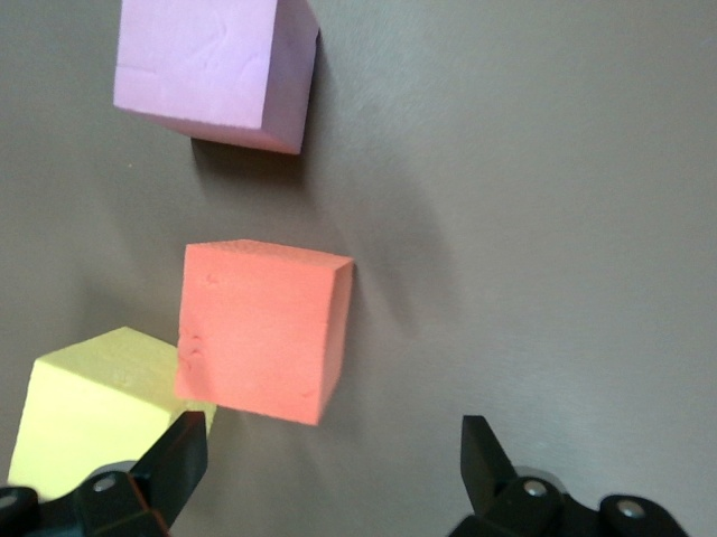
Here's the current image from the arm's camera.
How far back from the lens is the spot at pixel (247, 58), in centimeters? 15.6 cm.
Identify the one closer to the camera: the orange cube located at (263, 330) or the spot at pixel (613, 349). The orange cube located at (263, 330).
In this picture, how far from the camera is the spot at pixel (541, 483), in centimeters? 10.6 cm.
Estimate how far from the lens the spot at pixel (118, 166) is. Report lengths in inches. 9.0 in.
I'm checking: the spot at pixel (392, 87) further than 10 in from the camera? No.
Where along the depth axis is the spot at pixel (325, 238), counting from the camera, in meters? 0.221 m.
